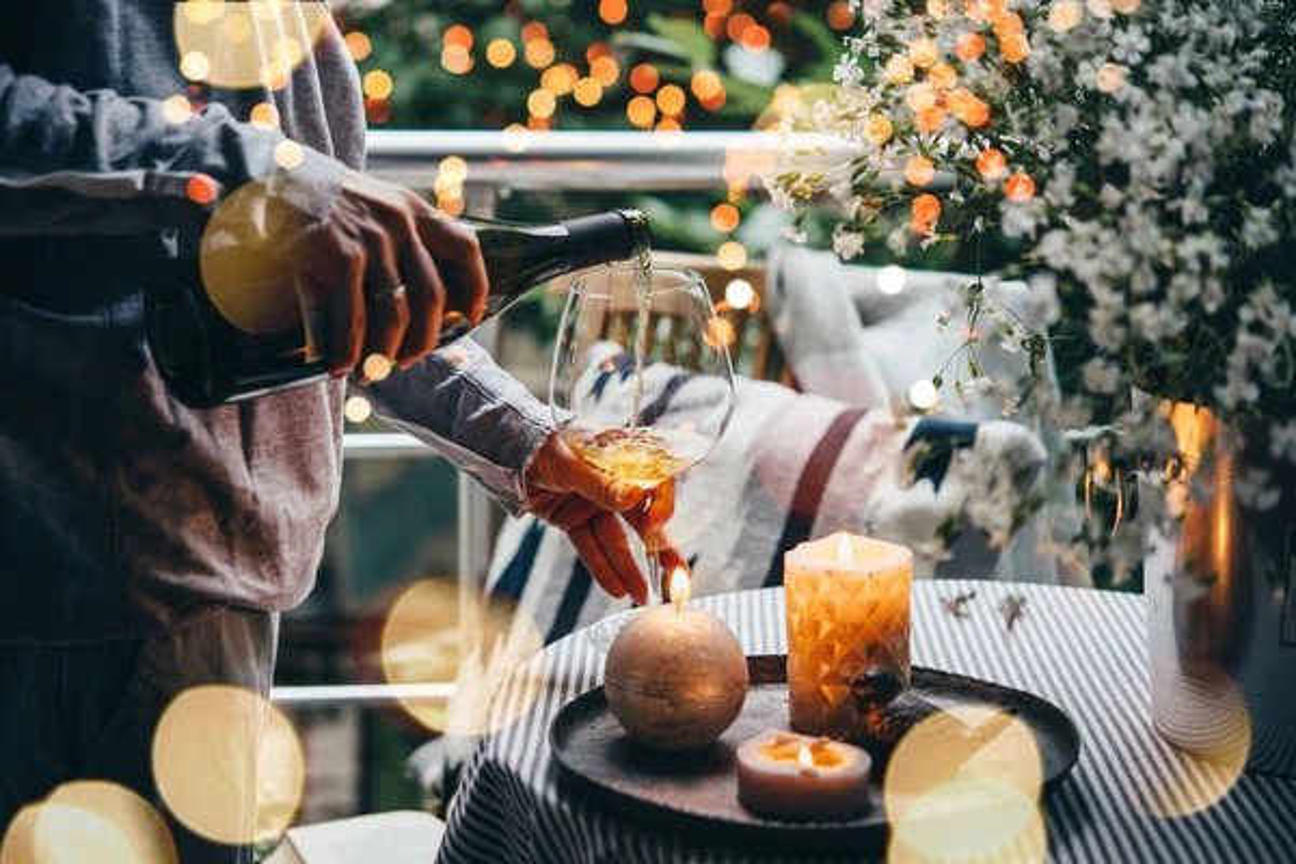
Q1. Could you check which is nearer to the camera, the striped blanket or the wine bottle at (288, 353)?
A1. the wine bottle

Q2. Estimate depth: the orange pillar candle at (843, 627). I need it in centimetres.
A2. 126 cm

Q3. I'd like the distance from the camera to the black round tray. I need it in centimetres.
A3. 123 cm

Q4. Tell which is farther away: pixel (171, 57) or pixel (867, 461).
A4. pixel (867, 461)

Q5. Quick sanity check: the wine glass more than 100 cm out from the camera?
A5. yes

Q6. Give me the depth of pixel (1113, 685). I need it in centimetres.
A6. 140 cm

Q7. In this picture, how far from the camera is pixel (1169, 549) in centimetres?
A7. 126 cm

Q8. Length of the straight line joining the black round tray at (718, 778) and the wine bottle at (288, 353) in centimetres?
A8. 33 cm

